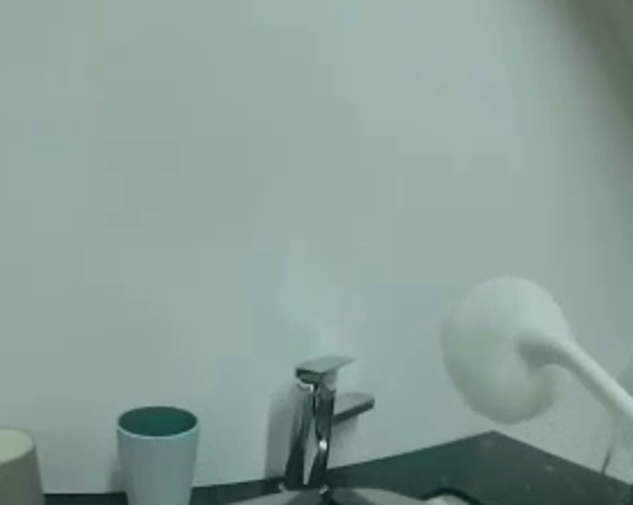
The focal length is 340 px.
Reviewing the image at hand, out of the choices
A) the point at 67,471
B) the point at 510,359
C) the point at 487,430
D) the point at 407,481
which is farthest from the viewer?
the point at 487,430

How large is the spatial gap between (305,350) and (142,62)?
0.441 m

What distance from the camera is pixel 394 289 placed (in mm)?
559

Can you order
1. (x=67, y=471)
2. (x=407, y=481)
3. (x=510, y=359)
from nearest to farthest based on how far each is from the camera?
(x=510, y=359), (x=67, y=471), (x=407, y=481)

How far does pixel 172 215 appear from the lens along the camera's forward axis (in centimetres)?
41.0

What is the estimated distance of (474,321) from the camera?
23.2 centimetres

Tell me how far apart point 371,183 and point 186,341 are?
1.185 ft

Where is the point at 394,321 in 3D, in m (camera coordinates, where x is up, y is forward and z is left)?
(-0.113, 0.557, -0.130)

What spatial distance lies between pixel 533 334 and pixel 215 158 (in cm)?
40.1

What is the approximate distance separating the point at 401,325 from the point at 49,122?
57.1 centimetres

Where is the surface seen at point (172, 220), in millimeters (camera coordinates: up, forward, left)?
(42, 409, 174)

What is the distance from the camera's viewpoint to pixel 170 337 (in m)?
0.399

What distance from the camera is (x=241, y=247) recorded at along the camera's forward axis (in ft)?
1.474

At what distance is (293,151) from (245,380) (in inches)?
12.83

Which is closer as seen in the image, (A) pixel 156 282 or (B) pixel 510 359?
(B) pixel 510 359

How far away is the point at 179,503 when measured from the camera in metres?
0.310

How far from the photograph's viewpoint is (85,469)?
1.093 feet

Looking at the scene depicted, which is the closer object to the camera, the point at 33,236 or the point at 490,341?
the point at 490,341

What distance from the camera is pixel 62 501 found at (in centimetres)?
30.3

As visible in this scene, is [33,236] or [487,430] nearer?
[33,236]

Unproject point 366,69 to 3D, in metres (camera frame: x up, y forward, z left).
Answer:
(0.307, 0.556, -0.081)

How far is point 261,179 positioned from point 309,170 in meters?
0.074

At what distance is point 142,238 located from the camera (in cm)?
39.2
